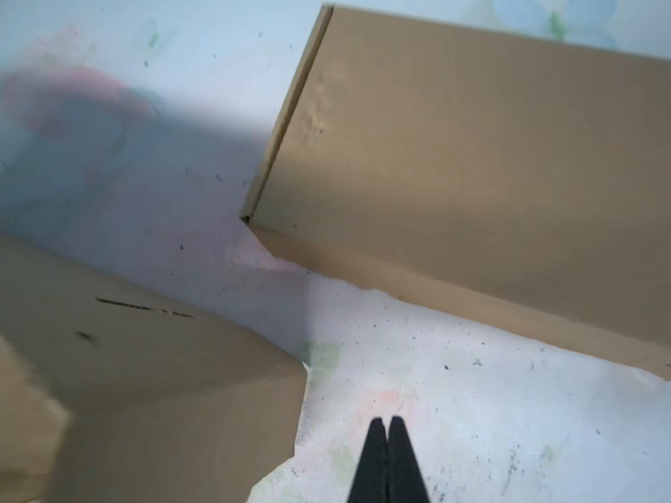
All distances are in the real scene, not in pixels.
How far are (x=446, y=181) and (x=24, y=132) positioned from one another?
0.392 meters

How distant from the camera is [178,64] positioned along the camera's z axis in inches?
12.72

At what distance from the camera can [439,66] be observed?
19.5cm

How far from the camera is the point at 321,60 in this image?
219 millimetres

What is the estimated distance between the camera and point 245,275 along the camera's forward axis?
250 mm

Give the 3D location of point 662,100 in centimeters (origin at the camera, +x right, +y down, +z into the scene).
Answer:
(19.0, -8.3, 15.5)

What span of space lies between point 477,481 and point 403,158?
0.190 meters

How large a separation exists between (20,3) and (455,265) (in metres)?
0.522

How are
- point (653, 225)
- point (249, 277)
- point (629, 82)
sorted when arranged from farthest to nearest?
point (249, 277), point (629, 82), point (653, 225)

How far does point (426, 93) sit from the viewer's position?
0.193 m

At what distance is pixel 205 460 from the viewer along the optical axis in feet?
0.413

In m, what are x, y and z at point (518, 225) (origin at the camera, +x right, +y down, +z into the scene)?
(0.101, -0.013, 0.158)

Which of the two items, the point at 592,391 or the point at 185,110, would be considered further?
the point at 185,110

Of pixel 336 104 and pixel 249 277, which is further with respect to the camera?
pixel 249 277

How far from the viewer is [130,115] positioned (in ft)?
1.046

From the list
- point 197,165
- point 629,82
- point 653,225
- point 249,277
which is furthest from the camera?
point 197,165

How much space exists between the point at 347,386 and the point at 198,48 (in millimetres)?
320

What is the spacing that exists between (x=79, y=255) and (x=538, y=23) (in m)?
0.426

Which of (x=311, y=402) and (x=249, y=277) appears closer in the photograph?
(x=311, y=402)

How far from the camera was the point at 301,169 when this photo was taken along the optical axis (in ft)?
0.658

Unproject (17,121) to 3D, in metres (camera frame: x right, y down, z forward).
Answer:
(-0.294, -0.115, 0.347)

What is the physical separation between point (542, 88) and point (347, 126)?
0.122 m

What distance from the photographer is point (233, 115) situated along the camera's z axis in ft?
0.961
